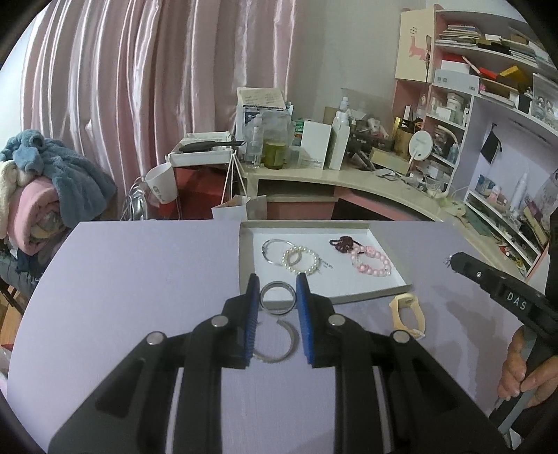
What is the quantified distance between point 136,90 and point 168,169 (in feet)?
1.71

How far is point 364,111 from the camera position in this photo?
1.01 metres

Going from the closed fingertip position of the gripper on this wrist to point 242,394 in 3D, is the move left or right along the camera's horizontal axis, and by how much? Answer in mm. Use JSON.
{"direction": "left", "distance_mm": 42}

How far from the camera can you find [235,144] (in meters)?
0.67

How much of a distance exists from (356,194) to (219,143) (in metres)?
0.56

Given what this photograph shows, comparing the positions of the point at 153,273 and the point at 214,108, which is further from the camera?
the point at 214,108

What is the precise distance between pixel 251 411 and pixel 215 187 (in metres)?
0.70

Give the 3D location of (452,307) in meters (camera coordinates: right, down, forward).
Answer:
(0.351, 0.160, 0.305)

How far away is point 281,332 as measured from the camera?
0.876 feet

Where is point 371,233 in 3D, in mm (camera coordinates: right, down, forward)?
(214, 11, 461)

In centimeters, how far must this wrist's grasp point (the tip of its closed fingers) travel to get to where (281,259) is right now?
25.5

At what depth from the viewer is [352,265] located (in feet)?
1.27

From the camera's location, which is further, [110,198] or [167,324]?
[110,198]

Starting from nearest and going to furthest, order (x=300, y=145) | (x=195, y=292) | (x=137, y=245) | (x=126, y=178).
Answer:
1. (x=195, y=292)
2. (x=137, y=245)
3. (x=300, y=145)
4. (x=126, y=178)

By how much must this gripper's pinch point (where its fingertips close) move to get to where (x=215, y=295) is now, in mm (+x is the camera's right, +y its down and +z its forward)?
(-96, 66, 173)

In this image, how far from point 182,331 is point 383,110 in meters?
1.38

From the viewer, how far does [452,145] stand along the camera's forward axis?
75.3 cm

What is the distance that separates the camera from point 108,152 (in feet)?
2.55

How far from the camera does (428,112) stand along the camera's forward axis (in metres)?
0.81

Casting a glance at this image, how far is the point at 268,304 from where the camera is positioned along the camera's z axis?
0.934 feet

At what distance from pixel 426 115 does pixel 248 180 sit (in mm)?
993

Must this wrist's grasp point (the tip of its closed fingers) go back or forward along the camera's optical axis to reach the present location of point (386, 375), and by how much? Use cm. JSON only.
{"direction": "back", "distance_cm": 7.6}

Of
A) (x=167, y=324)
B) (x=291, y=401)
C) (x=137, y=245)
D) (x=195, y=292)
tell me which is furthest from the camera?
(x=137, y=245)

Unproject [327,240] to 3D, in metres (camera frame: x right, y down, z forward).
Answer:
(0.104, 0.025, 0.443)

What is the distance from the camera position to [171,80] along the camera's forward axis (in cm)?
72.4

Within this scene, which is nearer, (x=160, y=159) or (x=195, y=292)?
(x=195, y=292)

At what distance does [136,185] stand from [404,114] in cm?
157.5
